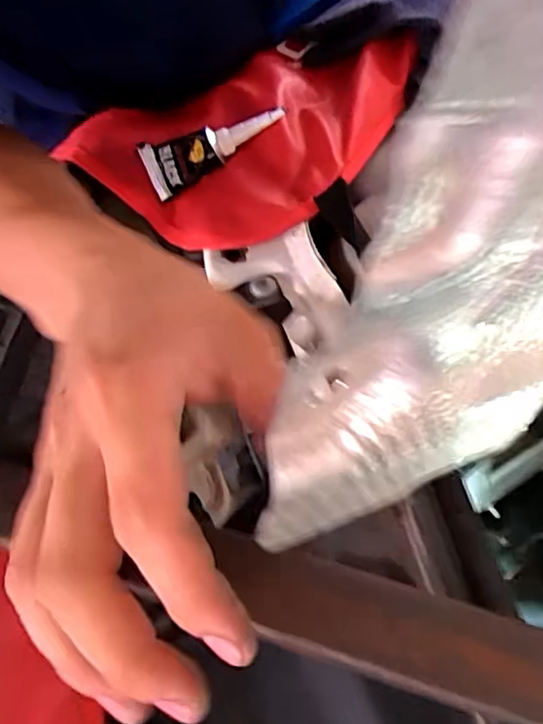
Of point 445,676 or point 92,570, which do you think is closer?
point 92,570

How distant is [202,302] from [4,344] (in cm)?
24.5

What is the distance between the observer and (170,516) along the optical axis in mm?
143

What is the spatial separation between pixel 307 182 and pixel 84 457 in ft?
0.957

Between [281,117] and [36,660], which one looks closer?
[36,660]

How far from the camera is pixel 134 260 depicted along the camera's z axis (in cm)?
22.0

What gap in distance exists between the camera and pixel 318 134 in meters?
0.420

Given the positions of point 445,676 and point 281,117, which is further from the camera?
point 281,117

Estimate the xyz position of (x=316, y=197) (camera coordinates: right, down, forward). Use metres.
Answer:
(0.030, -0.111, 0.389)

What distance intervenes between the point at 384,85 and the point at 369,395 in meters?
0.361

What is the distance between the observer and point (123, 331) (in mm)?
179

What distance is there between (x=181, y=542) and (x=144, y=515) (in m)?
0.011

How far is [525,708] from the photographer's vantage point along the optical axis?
175mm

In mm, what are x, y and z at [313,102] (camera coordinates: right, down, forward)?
(33, -202, 449)

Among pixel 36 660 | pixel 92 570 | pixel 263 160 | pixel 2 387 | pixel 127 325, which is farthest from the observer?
pixel 263 160

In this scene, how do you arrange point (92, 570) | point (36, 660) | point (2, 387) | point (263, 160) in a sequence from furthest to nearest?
point (263, 160), point (2, 387), point (36, 660), point (92, 570)

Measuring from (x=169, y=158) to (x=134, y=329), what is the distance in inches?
11.70

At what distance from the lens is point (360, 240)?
36.1 cm

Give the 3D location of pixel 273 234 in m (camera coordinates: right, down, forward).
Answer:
(0.001, -0.086, 0.389)

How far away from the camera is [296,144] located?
0.422 metres

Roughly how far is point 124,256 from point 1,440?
0.204m

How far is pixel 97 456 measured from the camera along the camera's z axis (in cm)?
16.0

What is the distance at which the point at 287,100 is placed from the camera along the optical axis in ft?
1.448
